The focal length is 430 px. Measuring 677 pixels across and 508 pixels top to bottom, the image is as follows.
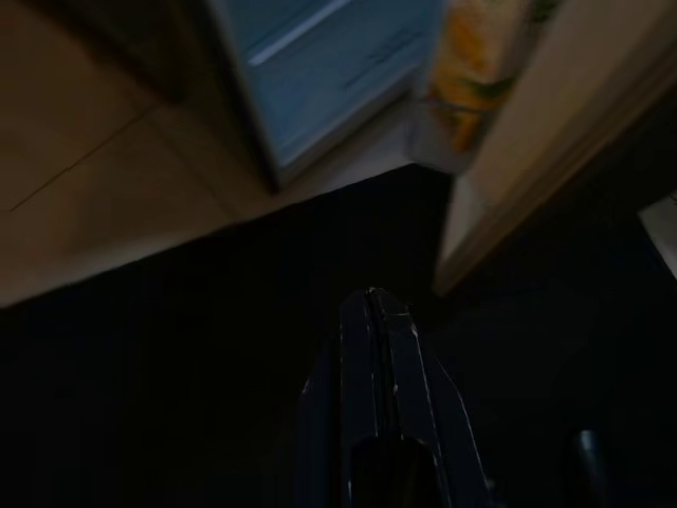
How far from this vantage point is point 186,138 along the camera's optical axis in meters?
0.805

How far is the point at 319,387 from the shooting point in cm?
7.8

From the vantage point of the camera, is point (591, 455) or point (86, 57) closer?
point (591, 455)

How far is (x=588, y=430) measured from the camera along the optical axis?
0.627m

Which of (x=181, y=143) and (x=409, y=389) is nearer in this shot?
(x=409, y=389)

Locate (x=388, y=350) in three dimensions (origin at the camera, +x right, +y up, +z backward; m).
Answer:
(0.008, -0.018, -0.078)

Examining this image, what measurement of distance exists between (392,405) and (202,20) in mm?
417

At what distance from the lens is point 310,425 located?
71 mm

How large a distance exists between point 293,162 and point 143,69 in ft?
1.269

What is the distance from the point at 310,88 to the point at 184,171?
33.2 cm

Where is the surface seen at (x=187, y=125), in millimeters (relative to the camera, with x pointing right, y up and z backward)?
(-297, 240, -811)

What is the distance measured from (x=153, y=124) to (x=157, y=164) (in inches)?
3.32

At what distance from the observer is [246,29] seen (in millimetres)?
428

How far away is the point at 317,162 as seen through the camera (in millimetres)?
757

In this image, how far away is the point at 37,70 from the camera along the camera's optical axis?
33.66 inches

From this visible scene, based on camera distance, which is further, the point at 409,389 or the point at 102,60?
the point at 102,60

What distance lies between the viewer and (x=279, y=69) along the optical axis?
50.9 centimetres

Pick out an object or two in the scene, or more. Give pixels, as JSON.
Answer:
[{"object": "yellow packet", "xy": [476, 64]}]
